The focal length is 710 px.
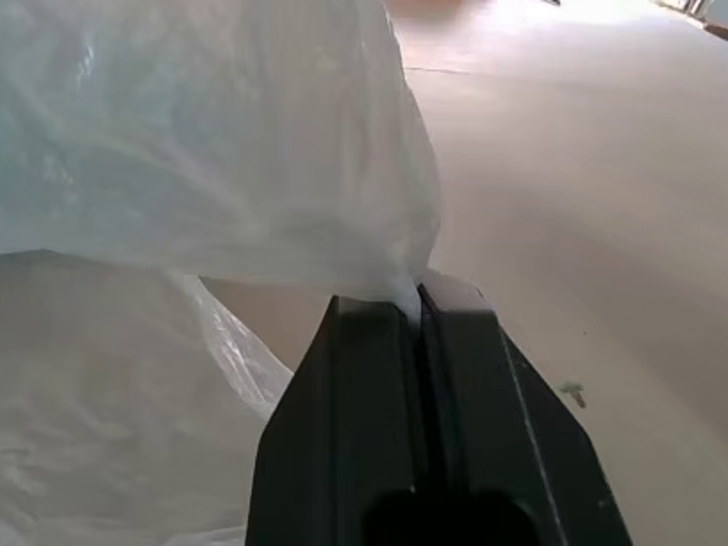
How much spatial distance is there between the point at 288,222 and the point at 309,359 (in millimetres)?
17

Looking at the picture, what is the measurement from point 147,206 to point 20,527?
0.183ft

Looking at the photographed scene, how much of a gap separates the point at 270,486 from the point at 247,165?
0.035m

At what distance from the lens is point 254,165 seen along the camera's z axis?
0.262 ft

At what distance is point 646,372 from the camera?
0.193 metres

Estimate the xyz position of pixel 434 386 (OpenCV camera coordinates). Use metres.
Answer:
(0.007, 0.011, 0.072)

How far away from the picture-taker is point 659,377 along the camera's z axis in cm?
19.2

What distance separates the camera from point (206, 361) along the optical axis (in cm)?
13.5

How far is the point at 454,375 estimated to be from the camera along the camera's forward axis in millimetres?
71

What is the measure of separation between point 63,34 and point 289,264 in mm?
37

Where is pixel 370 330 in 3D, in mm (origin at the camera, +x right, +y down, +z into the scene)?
(1, 6, 76)

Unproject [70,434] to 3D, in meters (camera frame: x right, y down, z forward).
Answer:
(-0.049, 0.027, 0.115)

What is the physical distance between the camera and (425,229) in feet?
0.286

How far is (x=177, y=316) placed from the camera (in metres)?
0.140

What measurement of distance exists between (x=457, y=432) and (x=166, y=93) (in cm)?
4.8

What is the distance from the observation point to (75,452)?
0.372 feet

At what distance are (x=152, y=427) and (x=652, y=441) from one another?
11.5 cm

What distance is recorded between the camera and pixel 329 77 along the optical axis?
84mm
